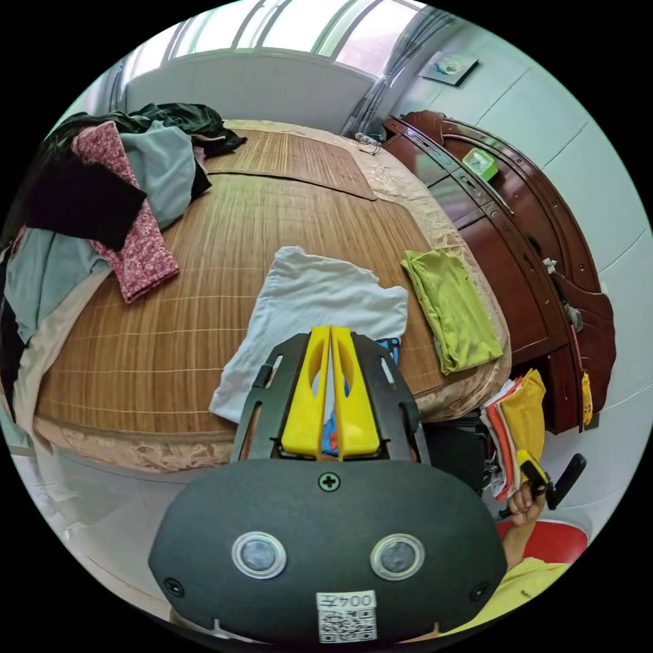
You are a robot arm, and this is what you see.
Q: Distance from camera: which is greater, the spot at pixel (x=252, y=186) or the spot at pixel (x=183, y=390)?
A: spot at pixel (x=252, y=186)
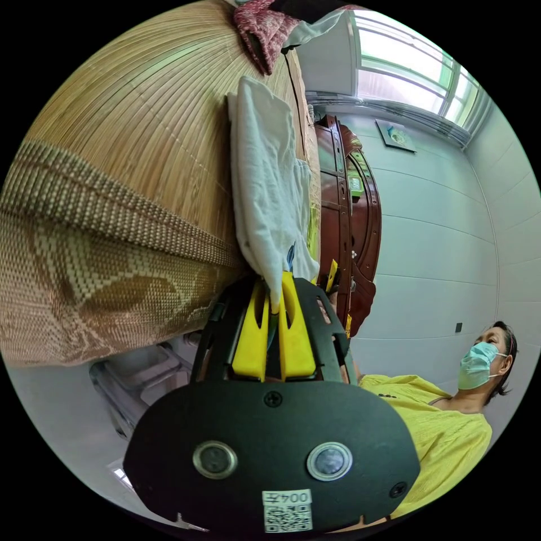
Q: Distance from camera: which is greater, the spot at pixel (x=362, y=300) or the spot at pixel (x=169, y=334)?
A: spot at pixel (x=362, y=300)
